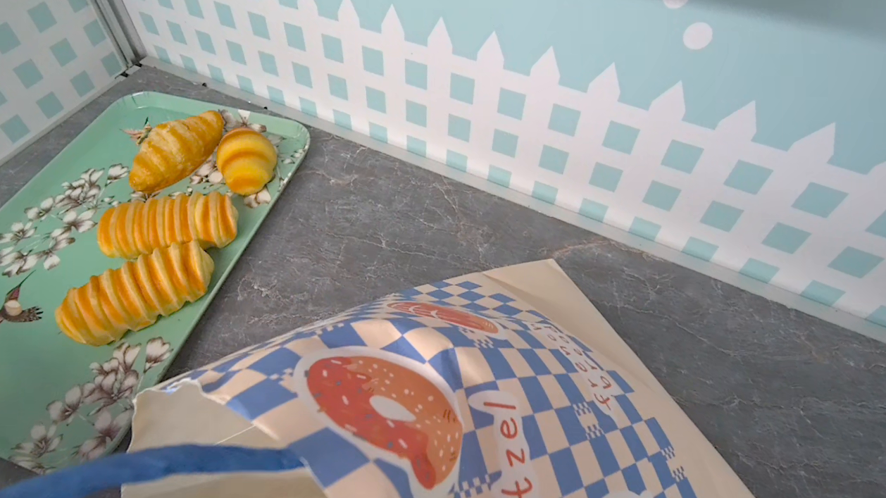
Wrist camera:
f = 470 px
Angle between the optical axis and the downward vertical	39 degrees
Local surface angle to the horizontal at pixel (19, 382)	1 degree
